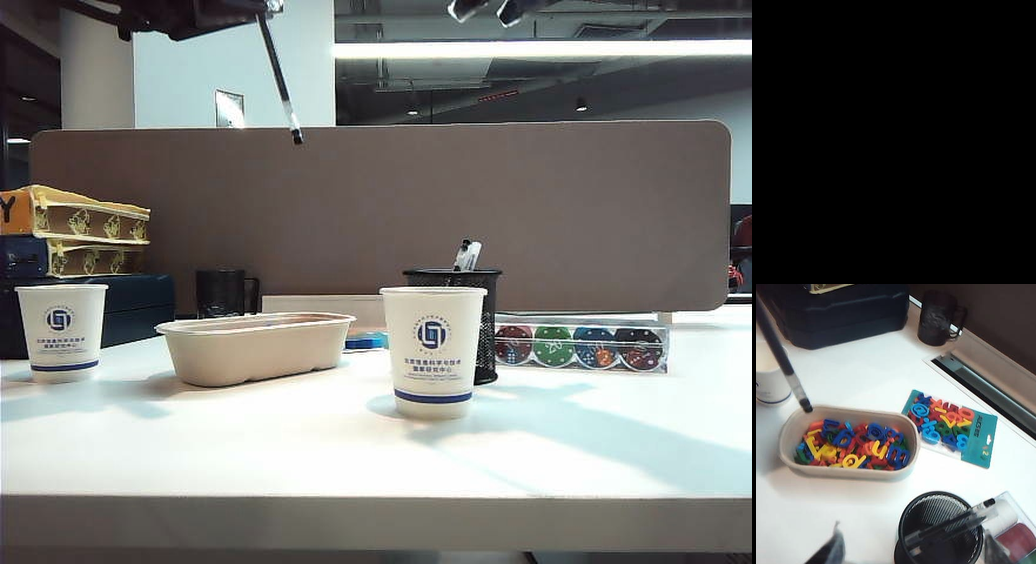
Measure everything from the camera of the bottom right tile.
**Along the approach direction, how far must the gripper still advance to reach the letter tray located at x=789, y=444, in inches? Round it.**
10 inches

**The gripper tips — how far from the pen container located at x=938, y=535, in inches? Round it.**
10 inches

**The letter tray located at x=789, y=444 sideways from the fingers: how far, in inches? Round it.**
left 8 inches

